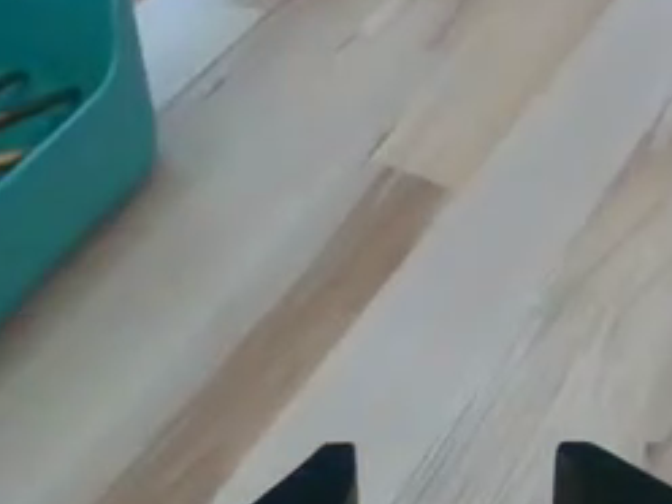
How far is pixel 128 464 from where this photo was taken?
9.92 inches

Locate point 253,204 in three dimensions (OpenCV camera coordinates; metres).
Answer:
(-0.029, -0.016, 0.316)

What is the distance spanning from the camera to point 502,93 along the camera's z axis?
1.101 feet

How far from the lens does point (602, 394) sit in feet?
0.795

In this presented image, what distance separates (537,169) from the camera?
0.306 m

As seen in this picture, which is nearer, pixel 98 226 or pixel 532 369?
pixel 532 369

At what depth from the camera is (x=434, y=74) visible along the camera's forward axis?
349mm

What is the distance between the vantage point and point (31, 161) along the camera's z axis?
27.0 centimetres

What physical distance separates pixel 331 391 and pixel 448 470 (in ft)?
0.142

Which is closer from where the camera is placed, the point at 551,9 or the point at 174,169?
the point at 174,169

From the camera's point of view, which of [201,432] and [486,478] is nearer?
[486,478]

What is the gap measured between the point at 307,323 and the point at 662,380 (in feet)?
0.354

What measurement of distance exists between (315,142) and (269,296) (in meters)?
0.073

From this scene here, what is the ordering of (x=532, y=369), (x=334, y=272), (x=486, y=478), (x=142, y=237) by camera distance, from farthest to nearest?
(x=142, y=237) → (x=334, y=272) → (x=532, y=369) → (x=486, y=478)

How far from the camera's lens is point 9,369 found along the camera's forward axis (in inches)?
11.12

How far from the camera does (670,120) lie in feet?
1.022

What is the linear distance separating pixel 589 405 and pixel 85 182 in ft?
0.577

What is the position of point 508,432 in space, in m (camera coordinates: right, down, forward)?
(0.048, 0.050, 0.239)

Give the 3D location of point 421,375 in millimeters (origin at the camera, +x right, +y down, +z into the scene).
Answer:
(25, 37, 257)

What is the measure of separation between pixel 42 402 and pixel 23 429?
0.010 m

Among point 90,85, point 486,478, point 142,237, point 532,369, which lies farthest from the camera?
point 90,85

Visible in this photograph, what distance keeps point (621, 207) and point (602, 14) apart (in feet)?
0.351

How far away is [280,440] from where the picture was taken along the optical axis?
0.250 metres
